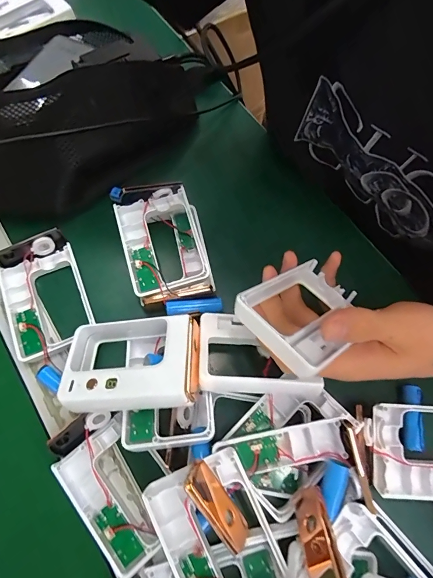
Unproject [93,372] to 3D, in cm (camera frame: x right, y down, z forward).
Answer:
(-8.9, 6.1, 25.3)

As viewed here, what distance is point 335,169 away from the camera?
1.145 feet

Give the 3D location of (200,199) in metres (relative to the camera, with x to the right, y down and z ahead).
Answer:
(-0.018, -0.100, 0.390)

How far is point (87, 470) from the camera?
0.875ft

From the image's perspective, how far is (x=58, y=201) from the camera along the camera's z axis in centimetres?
33.0

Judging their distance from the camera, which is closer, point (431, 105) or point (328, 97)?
point (431, 105)

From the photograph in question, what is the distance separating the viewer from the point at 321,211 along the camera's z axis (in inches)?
14.16

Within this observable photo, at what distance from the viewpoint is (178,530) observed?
0.23 metres

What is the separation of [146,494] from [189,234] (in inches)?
8.59

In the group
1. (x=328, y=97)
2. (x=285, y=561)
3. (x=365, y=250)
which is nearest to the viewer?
(x=285, y=561)

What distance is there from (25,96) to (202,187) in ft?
0.62

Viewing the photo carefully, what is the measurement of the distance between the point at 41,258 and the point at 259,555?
1.000 feet

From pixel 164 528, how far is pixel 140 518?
0.158 feet

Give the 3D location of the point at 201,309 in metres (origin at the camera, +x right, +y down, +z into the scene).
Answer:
(-0.013, 0.018, 0.305)

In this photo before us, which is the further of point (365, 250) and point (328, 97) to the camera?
point (365, 250)

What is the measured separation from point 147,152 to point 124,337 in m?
0.20

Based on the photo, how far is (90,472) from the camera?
0.27m

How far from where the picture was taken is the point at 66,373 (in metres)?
0.26

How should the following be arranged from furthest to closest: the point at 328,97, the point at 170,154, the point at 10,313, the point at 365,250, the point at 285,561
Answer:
the point at 170,154
the point at 365,250
the point at 10,313
the point at 328,97
the point at 285,561

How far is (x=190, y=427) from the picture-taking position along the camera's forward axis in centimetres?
27.6

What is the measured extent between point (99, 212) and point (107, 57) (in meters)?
0.15

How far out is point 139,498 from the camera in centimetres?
26.8

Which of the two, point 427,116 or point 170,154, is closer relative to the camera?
point 427,116
